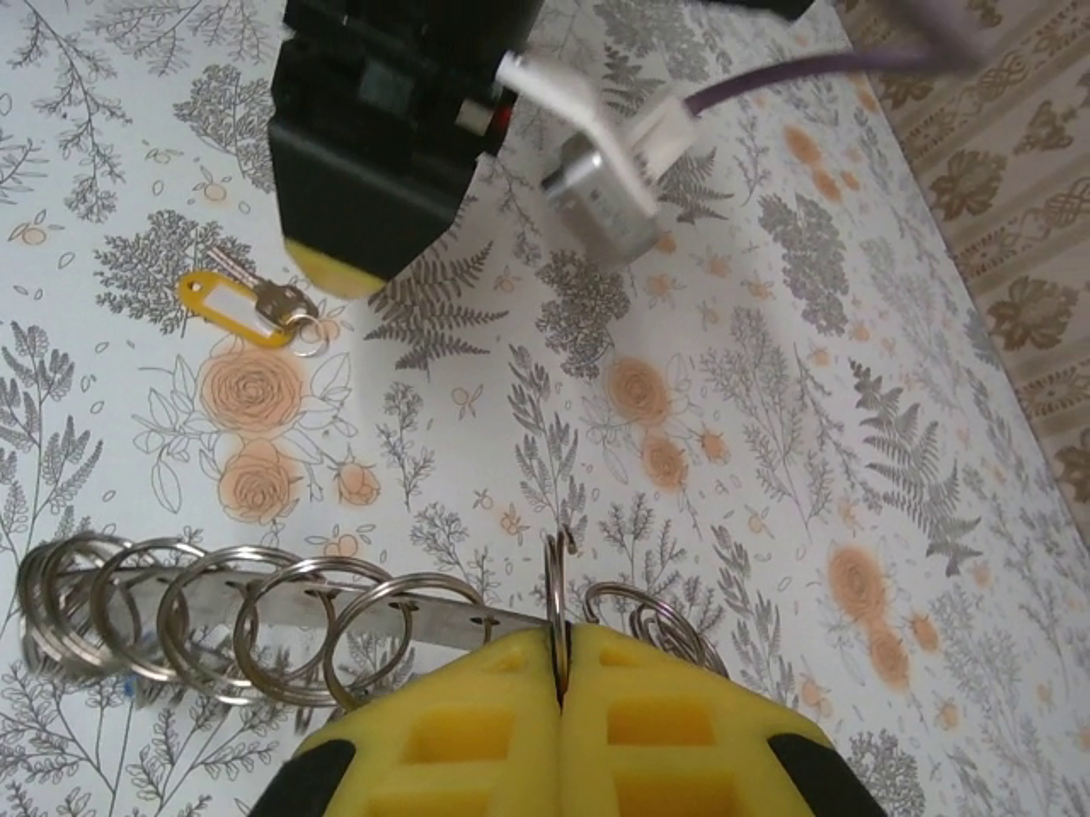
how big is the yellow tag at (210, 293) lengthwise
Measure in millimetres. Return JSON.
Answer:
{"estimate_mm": 49}
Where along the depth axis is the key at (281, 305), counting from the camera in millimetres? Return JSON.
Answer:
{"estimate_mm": 290}
